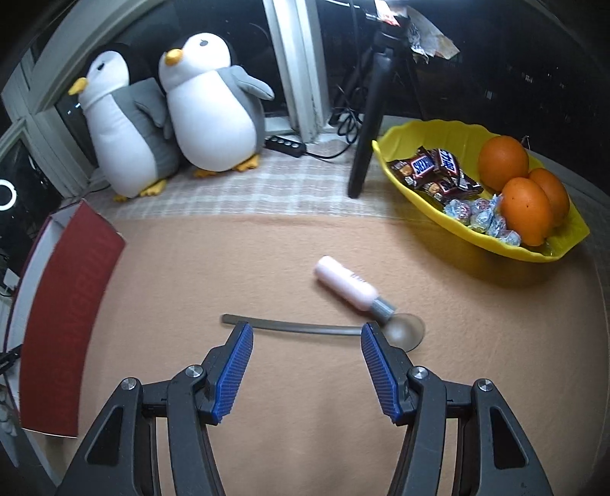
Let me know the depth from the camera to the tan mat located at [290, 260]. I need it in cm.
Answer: 21.5 cm.
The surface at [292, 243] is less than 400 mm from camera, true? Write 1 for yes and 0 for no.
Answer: 1
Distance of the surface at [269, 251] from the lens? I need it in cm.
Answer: 22.3 cm.
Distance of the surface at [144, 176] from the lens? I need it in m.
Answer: 0.291 m.
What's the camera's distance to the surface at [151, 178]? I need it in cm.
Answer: 30.1 cm.
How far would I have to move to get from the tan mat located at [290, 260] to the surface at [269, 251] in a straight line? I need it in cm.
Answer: 2.4 cm.
